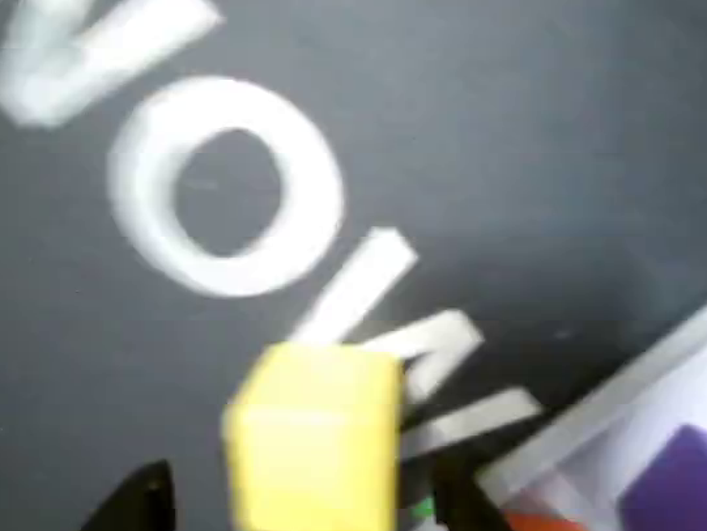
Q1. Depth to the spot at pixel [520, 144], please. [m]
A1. 0.105 m.

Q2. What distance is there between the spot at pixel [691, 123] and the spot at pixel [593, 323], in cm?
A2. 5.1 cm.

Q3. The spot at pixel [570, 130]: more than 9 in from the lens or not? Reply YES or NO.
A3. NO.

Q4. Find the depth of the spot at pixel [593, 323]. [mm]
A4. 115 mm.

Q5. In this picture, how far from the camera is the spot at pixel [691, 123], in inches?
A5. 3.9 in.

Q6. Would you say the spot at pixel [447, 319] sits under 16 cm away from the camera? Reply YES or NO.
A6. YES.

